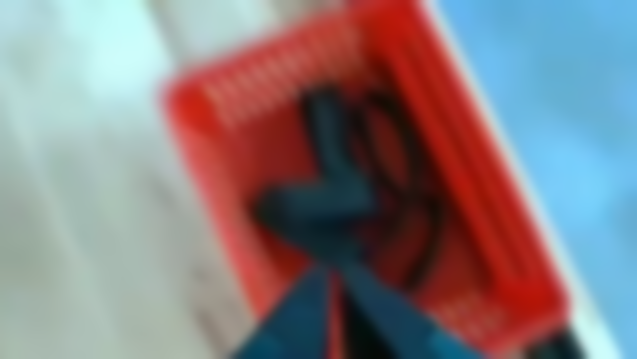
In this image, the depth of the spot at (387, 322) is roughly 7.3 cm.
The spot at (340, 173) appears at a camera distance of 21.8 cm.
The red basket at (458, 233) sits 23.3 cm from the camera.
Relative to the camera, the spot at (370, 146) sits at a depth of 22.9 cm.
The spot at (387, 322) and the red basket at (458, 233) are 16.9 cm apart.
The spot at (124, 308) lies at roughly 22.7 cm from the camera.
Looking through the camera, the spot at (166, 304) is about 22.9 cm away.
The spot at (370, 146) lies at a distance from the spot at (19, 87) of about 18.1 cm.
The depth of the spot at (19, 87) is 23.8 cm.
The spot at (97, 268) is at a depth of 22.8 cm.
